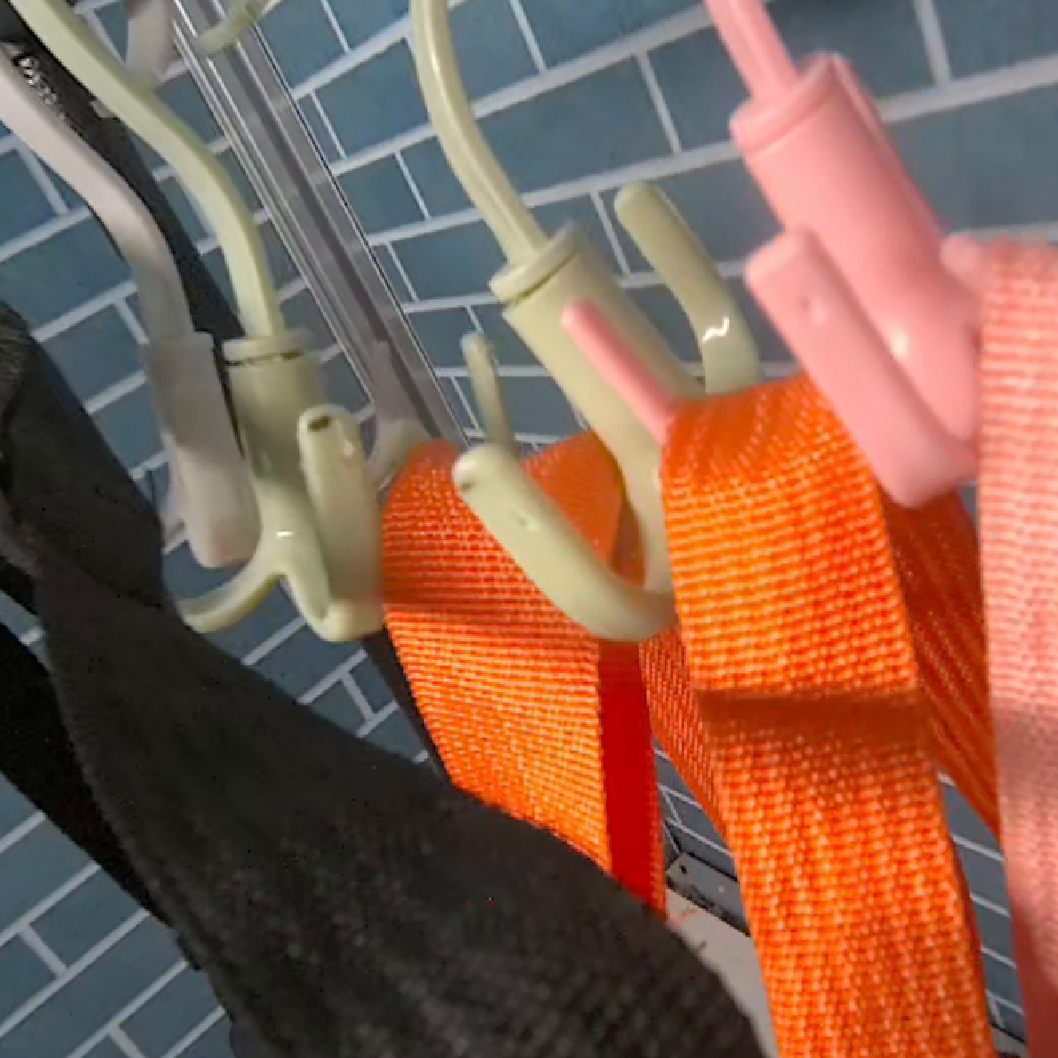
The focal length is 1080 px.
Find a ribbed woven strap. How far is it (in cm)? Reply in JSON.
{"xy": [814, 681], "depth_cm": 11.7}
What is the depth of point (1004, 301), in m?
0.097
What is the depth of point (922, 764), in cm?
11.5
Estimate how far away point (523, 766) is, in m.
0.154
